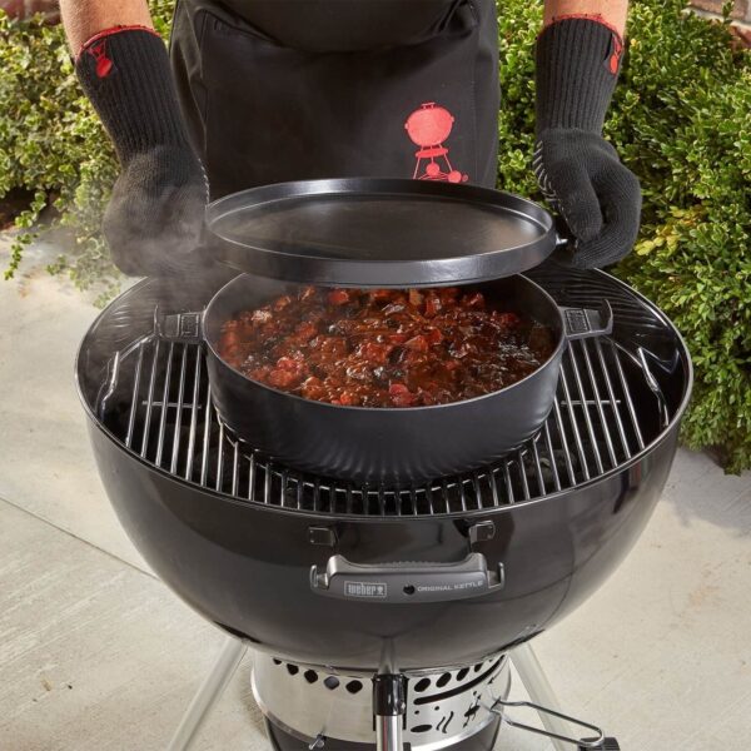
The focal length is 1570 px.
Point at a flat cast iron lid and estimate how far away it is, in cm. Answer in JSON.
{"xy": [379, 233], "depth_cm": 142.8}
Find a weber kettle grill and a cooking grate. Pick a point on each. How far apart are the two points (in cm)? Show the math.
Weber kettle grill: at (382, 551), depth ≈ 129.9 cm
Cooking grate: at (233, 470), depth ≈ 142.7 cm
Offset in the image plane ≈ 14.7 cm
Depth offset = 142.7 − 129.9 = 12.8 cm
Total distance = √(offset in the image plane² + depth offset²) = √(14.7² + 12.8²) = 19.5 cm
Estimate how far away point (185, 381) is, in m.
1.570
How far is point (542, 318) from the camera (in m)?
1.507
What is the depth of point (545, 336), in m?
1.478
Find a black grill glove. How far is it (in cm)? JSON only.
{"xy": [582, 140], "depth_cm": 161.6}
